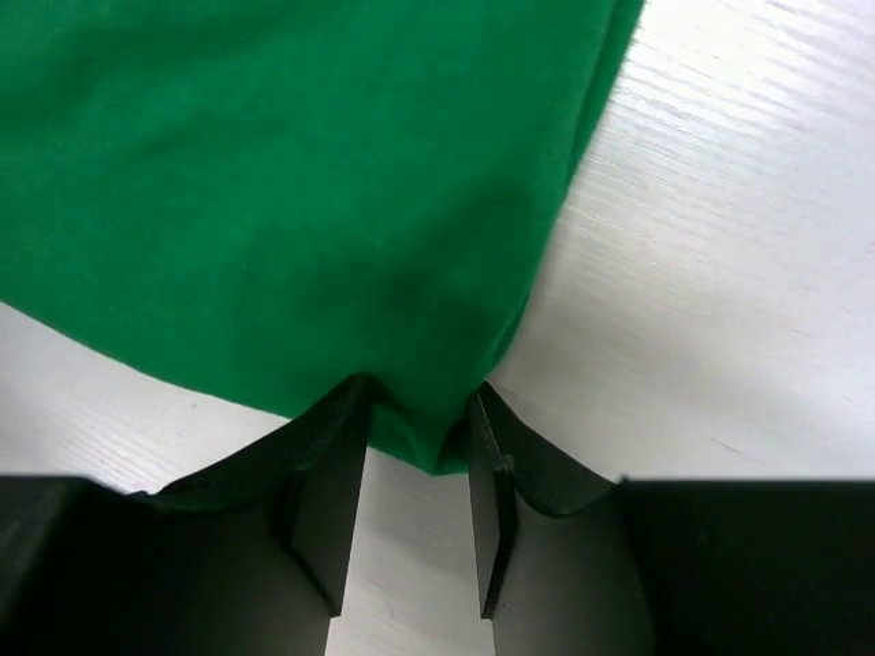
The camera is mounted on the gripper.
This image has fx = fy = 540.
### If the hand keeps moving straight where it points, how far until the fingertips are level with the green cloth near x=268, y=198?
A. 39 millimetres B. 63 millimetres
A

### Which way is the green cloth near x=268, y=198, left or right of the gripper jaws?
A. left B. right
A

